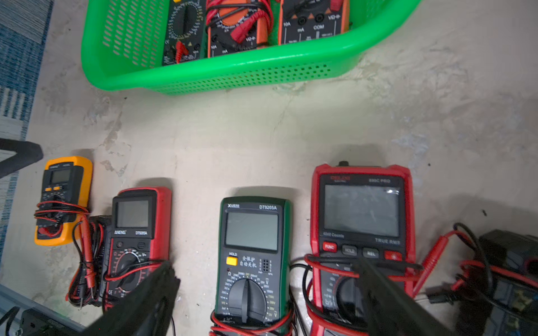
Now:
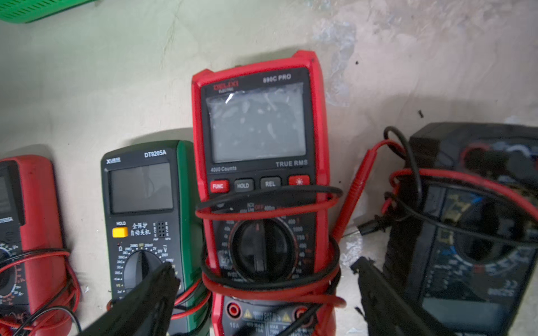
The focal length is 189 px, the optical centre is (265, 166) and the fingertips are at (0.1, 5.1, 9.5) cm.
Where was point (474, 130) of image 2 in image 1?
[534, 246]
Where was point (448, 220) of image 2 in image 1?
[514, 309]
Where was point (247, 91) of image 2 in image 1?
[356, 184]
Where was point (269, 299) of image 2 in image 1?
out of view
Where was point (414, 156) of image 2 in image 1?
[485, 254]
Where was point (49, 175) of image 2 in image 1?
[170, 202]
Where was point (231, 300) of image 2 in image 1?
[329, 333]
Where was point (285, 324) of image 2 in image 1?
out of view
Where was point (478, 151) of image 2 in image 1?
[536, 263]
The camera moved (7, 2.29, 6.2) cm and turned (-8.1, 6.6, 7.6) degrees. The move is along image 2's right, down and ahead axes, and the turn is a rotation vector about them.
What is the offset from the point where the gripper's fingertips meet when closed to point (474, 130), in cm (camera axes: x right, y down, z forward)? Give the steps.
Match in image 1: (534, 246)
Lens distortion: small, but non-square pixels can throw off triangulation
Depth by eye ≈ 8.5 cm
Right of the camera = (x − centre x) × depth ÷ focal length = (474 − 265) × 8.5 ÷ 189 = 9.4 cm
Down from the camera = (y − centre y) × depth ÷ focal length = (130 − 166) × 8.5 ÷ 189 = -1.6 cm
Offset = (right, down, depth) − fingertips = (9.4, -1.6, 8.5) − (0.1, 5.1, 9.5) = (9.3, -6.7, -1.0) cm
Between the fingers? no
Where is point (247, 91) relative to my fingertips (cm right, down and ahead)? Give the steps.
Match in image 1: (356, 184)
Lens distortion: small
Corrected for the turn = (356, 184) rotated by (8.1, -6.6, -7.6) degrees = (330, 147)
Parallax in x = 330 − 247 = 83 px
Pixels from centre = 330 − 265 = 65 px
Depth = (focal length × move right − pixels from centre × move ahead) ÷ parallax = (189 × 7 − 65 × 6.2) ÷ 83 = (1323 − 403) ÷ 83 = 920 ÷ 83 = 11.1 cm
Right of the camera ≈ -1.1 cm
Down from the camera ≈ -4.1 cm
Offset = (right, down, depth) − fingertips = (-1.1, -4.1, 11.1) − (0.1, 5.1, 9.5) = (-1.2, -9.2, 1.6) cm
Between the fingers? no
